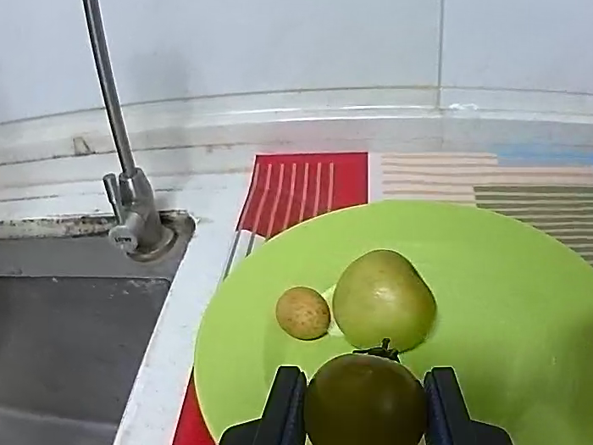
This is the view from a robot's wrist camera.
farther from camera: the pale green fruit at (x=384, y=299) or the green plate? Answer: The green plate.
Estimate the pale green fruit at (x=384, y=299)'s real width, not how big it looks in the image. Answer: 1.8 in.
Using depth, how far is the small green tomato at (x=367, y=414) from the small speckled brown fruit at (x=303, y=312)? Answer: 5.9 in.
